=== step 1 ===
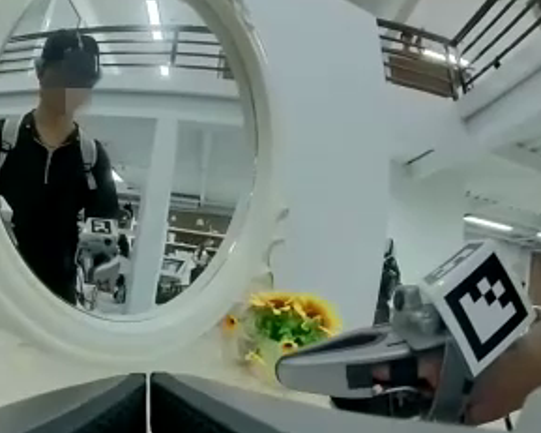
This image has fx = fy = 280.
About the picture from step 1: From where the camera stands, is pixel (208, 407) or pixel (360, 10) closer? pixel (208, 407)
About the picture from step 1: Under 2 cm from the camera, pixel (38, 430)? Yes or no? No
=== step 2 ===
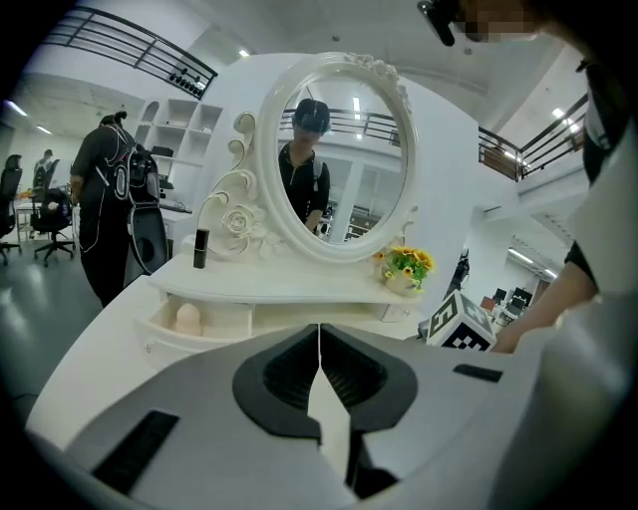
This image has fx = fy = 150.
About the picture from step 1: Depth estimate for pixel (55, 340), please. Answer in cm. 22.4
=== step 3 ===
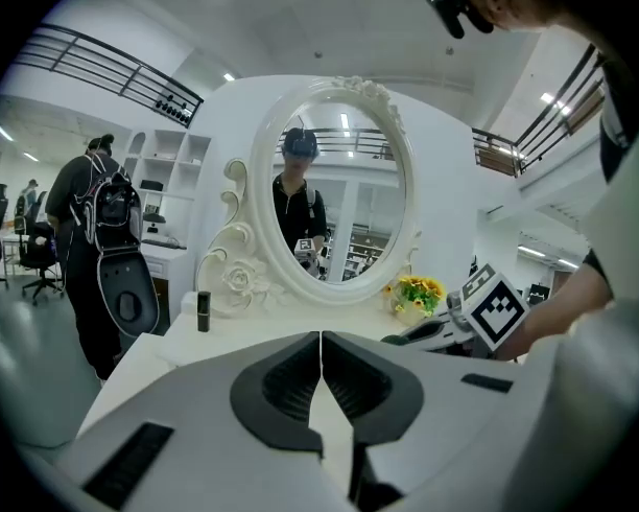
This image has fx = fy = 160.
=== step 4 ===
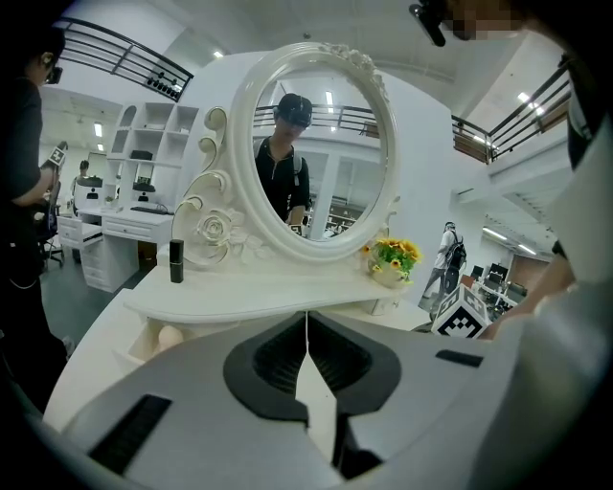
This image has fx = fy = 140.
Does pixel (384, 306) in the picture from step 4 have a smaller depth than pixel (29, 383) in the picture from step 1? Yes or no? No
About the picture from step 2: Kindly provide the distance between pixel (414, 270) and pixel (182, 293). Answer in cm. 55.0
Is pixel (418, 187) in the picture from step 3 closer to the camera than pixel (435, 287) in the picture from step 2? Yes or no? Yes
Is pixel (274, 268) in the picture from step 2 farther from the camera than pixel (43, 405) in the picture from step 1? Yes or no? Yes
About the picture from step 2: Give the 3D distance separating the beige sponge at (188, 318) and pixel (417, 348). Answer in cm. 27.1
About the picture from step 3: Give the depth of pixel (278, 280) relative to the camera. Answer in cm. 33.4
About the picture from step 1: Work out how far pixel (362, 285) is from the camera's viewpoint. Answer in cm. 89.7
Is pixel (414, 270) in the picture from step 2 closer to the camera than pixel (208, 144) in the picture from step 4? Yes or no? No
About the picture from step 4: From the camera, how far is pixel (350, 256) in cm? 43.5
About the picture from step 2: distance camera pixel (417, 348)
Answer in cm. 6.4
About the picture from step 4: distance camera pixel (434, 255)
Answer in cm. 67.7
